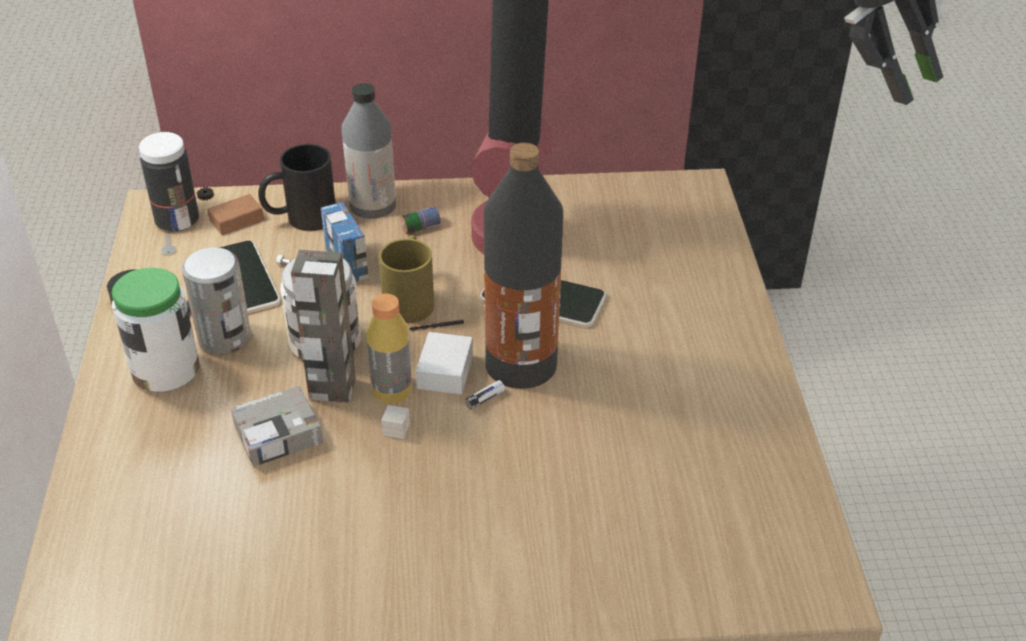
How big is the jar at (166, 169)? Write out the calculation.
True size ≈ 13.5 cm
Edges: (158, 133), (180, 230)
Apparent size = √((180 − 158)² + (230 − 133)²) = 99 px
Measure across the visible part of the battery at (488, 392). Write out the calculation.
True size ≈ 5.1 cm
Edges: (466, 405), (503, 384)
Apparent size = √((503 − 466)² + (405 − 384)²) = 43 px
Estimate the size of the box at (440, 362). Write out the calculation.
True size ≈ 6.0 cm
Edges: (419, 359), (469, 366)
Apparent size = √((469 − 419)² + (366 − 359)²) = 50 px
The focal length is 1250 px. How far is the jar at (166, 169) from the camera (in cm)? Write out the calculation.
Depth = focal length × true size ÷ apparent size = 1250 × 13.5 ÷ 99 = 170.5 cm
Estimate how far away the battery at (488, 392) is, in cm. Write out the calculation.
Depth = focal length × true size ÷ apparent size = 1250 × 5.1 ÷ 43 = 148.3 cm
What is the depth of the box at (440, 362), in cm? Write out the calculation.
Depth = focal length × true size ÷ apparent size = 1250 × 6.0 ÷ 50 = 150.0 cm
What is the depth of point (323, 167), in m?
1.664
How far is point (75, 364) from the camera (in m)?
2.760
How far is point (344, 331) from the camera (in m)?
1.413
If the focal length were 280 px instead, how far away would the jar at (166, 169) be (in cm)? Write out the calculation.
Depth = focal length × true size ÷ apparent size = 280 × 13.5 ÷ 99 = 38.2 cm
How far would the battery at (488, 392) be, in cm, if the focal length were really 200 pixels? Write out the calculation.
Depth = focal length × true size ÷ apparent size = 200 × 5.1 ÷ 43 = 23.7 cm
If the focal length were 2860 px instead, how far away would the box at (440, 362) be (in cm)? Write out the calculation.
Depth = focal length × true size ÷ apparent size = 2860 × 6.0 ÷ 50 = 343.2 cm
